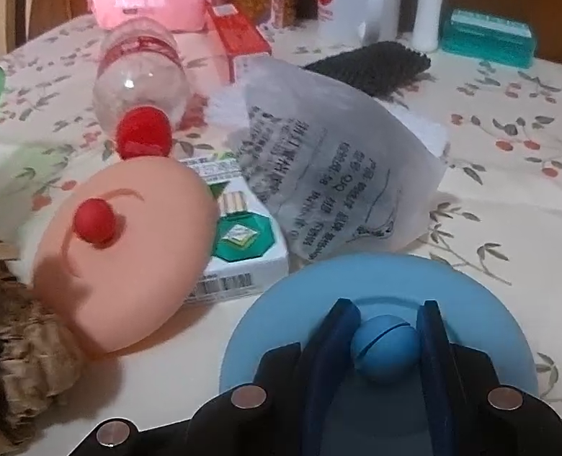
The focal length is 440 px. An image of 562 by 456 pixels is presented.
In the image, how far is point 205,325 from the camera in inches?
6.86

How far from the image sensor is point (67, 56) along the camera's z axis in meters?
0.43

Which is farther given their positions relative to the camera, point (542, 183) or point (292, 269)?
point (542, 183)

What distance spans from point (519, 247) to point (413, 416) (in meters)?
0.13

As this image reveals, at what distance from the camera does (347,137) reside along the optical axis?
0.15m

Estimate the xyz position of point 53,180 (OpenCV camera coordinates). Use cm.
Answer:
(-14.7, -2.8, 25.5)

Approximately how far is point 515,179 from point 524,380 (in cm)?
16.0

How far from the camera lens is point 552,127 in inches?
10.77

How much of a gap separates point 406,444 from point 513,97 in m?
0.31

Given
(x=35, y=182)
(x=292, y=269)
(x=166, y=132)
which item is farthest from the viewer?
(x=35, y=182)

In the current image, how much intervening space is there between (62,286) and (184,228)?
5.8 centimetres

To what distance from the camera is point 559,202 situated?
8.42 inches

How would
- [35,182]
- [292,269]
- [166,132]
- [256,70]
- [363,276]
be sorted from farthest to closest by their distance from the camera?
[35,182]
[166,132]
[292,269]
[256,70]
[363,276]

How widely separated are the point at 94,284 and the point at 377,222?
112mm

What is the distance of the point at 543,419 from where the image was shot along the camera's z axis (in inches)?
2.45

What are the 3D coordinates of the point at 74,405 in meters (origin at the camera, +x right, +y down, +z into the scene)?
(-0.083, 0.067, 0.148)

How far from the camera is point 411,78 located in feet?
1.03

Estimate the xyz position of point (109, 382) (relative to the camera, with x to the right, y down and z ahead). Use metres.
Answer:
(-0.069, 0.059, 0.156)

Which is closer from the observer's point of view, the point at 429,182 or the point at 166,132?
the point at 429,182

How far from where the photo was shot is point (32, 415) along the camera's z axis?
12.8cm

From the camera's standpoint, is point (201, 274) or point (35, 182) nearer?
point (201, 274)

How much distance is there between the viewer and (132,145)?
213mm

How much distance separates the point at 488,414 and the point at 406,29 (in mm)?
425
